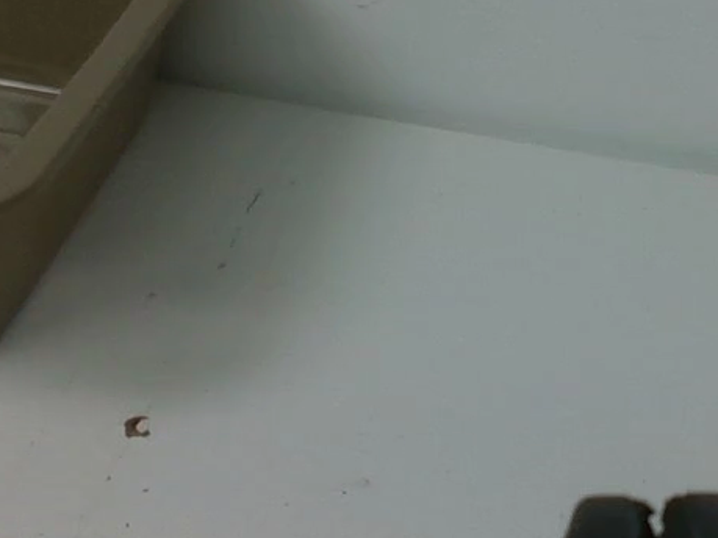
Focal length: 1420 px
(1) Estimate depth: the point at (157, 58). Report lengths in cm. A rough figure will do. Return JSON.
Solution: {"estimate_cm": 63}
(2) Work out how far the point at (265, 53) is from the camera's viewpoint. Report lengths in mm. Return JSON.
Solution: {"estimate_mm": 656}
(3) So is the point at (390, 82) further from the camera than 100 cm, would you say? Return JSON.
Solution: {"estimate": false}
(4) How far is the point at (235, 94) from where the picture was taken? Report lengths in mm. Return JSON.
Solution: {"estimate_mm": 664}
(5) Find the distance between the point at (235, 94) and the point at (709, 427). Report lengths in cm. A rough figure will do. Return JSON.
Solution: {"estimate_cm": 28}
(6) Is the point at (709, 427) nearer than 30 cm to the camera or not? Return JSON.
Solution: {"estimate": false}
